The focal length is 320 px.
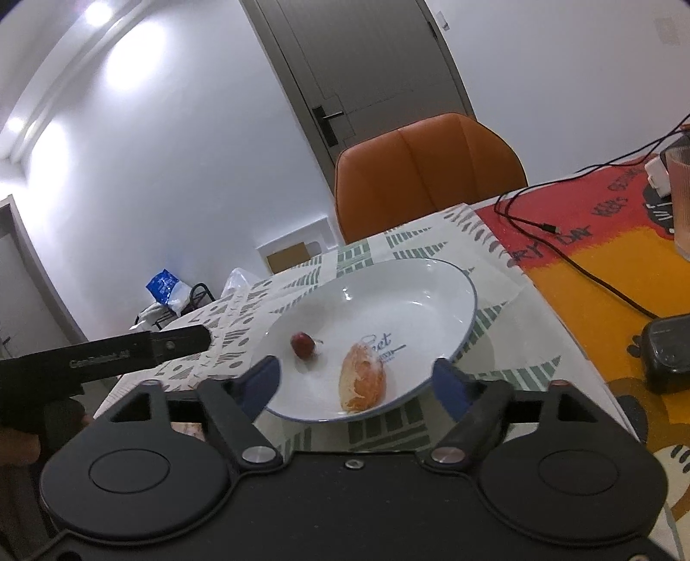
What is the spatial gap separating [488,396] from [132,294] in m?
2.571

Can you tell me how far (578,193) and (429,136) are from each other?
0.450 m

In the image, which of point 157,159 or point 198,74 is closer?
point 198,74

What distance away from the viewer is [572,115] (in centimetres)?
70.8

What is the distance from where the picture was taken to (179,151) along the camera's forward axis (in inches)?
62.33

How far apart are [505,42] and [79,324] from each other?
135.08 inches

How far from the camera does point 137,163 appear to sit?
159.6 cm

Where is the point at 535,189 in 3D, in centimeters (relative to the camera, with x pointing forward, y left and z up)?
(47.4, -31.1, 16.4)

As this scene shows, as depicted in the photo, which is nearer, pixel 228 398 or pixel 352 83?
pixel 228 398

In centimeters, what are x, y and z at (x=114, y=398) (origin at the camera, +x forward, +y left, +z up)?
(42.1, 42.0, -19.7)

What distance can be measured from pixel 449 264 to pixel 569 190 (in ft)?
1.047

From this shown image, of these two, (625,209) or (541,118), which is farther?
(541,118)

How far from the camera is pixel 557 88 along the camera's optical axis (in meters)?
0.704

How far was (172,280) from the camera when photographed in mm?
1899

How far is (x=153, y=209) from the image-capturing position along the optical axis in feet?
5.703

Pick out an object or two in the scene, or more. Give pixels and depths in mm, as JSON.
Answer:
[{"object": "white plate", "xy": [449, 302], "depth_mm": 269}]

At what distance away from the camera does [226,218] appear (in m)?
1.775

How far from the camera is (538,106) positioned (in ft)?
2.852
